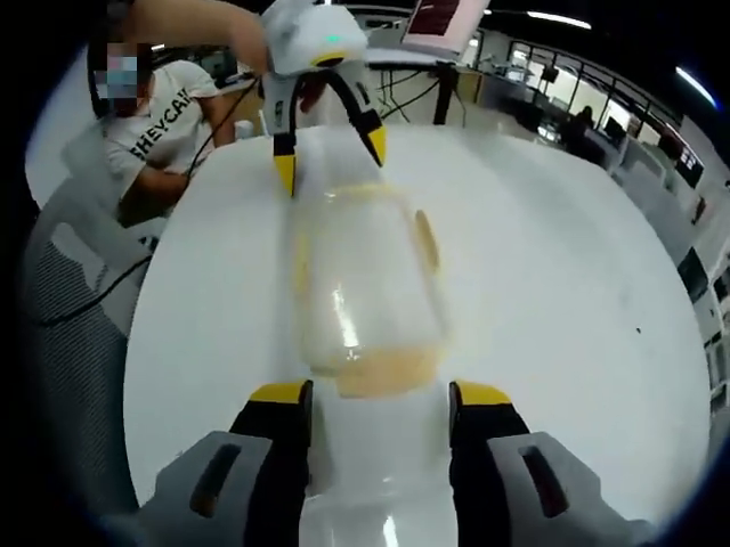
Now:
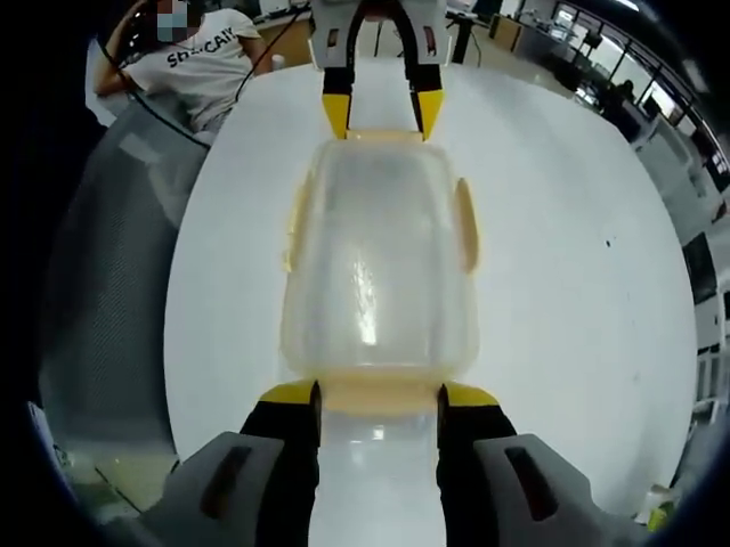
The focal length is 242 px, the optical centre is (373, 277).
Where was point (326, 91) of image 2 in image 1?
moved
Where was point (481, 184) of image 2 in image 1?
[520, 315]
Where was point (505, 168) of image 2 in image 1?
[539, 277]
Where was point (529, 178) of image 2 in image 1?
[564, 283]
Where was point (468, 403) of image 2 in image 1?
on the gripper
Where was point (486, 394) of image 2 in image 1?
on the gripper
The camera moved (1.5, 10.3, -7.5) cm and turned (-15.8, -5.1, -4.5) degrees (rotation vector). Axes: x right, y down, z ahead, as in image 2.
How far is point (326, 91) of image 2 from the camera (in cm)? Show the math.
Match in image 1: it moved, so can't triangulate
Depth by eye ≈ 13.8 cm
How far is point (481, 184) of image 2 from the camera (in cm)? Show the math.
Match in image 1: (520, 315)
Lens distortion: too large to triangulate
Depth by eye ≈ 24.7 cm
